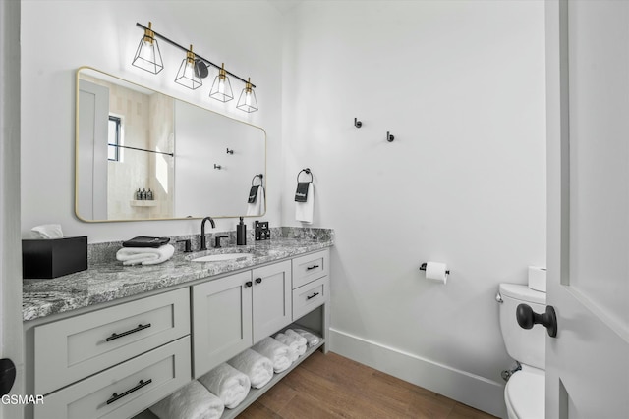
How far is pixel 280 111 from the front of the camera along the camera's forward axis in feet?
8.09

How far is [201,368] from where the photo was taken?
3.85ft

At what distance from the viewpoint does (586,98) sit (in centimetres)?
43

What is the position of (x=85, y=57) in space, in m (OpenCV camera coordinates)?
(-1.13, -0.75, 1.29)

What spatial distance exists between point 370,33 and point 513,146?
1.30 meters

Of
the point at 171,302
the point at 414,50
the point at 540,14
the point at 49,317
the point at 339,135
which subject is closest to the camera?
the point at 49,317

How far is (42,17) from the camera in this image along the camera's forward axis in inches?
45.9

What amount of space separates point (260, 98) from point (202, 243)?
135 centimetres

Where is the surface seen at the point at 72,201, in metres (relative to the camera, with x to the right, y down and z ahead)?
(-1.16, -0.04, 1.24)

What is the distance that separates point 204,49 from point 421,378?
271 cm

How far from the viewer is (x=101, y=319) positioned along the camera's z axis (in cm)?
88

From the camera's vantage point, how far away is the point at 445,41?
1.66m

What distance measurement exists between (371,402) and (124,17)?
8.64 ft

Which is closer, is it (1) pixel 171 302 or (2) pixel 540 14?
(1) pixel 171 302

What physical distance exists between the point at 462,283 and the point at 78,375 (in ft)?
5.98

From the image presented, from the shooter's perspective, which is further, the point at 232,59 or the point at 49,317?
the point at 232,59

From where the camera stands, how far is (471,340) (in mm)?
1563

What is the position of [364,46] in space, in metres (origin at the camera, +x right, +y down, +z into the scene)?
(0.38, -1.25, 1.99)

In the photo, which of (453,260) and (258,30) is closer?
(453,260)

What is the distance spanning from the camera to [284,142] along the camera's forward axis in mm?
2463

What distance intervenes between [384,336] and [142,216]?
1788 millimetres

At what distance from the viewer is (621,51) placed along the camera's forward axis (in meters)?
0.33

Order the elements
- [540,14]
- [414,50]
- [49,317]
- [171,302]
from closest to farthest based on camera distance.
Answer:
1. [49,317]
2. [171,302]
3. [540,14]
4. [414,50]
